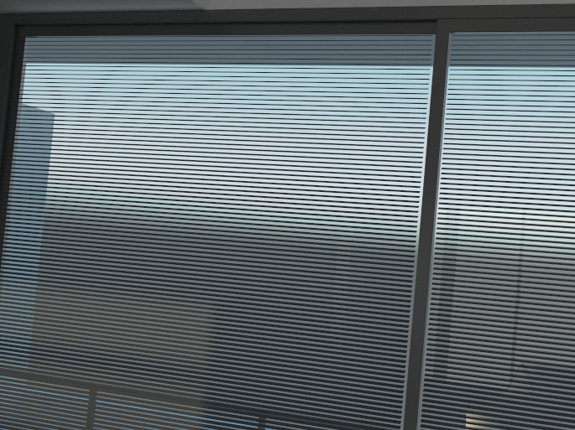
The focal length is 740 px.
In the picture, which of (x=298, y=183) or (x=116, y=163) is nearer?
(x=298, y=183)

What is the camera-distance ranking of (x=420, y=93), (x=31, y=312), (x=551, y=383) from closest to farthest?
(x=551, y=383) → (x=420, y=93) → (x=31, y=312)

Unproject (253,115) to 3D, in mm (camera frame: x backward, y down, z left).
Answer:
(-3029, -403, 137)

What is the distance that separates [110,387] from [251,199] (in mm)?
984

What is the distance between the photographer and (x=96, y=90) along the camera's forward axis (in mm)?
3309

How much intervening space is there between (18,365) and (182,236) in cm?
98

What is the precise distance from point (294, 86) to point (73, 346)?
143 centimetres

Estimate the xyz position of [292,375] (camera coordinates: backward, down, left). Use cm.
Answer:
(-286, 62, -2)

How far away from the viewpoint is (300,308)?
287cm

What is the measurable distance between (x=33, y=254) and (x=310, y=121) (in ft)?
4.45

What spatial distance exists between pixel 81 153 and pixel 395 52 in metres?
1.44

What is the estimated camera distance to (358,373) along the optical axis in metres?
2.79

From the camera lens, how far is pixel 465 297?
2.63 m

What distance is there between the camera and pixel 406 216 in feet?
8.97

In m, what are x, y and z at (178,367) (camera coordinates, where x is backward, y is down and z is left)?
(-3.06, 0.62, 0.44)

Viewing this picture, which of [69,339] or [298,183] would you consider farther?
[69,339]

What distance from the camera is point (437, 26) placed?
9.04 feet

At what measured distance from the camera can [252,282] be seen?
9.75ft

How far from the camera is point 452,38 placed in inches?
108

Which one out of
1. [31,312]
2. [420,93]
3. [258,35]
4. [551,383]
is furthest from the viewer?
[31,312]

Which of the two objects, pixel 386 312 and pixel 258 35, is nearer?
pixel 386 312

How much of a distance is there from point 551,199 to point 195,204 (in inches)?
55.4

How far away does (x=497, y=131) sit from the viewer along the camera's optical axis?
264 cm
